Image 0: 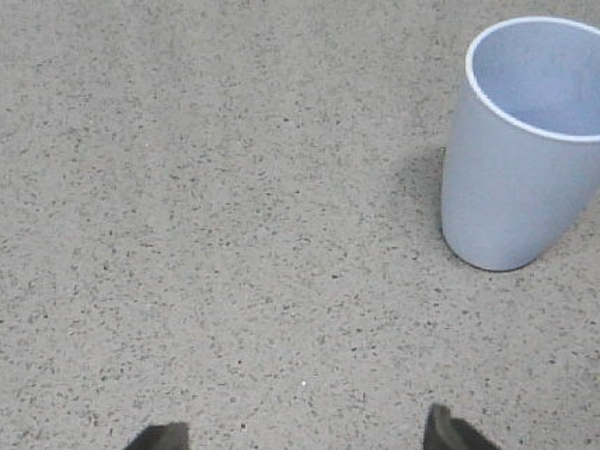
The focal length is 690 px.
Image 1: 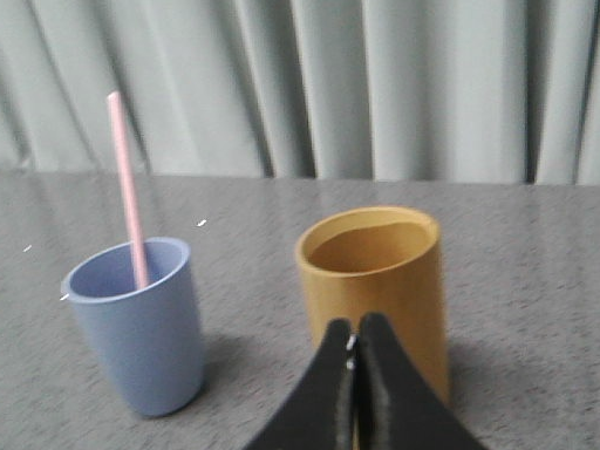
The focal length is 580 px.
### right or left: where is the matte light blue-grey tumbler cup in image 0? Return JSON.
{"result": "right"}

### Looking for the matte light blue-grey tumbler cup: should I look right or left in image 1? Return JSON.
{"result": "left"}

